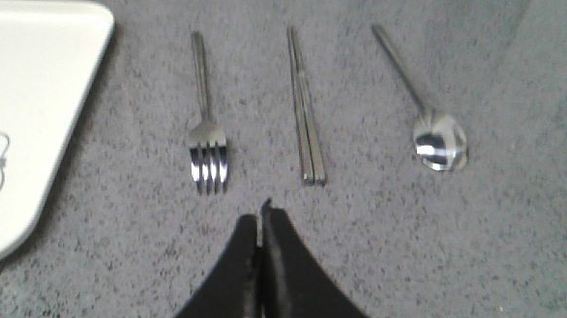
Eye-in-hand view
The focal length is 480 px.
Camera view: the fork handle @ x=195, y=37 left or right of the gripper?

Left, no doubt.

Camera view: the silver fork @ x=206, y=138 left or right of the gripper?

Left, no doubt.

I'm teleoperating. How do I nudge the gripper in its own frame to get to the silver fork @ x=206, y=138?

You'd move 3.5 cm left, 5.1 cm down and 18.6 cm forward.

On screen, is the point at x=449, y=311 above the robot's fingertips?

No.

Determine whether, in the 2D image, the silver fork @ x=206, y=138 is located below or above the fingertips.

The silver fork @ x=206, y=138 appears above the fingertips in the 2D image.

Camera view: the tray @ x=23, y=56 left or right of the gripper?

Left, no doubt.

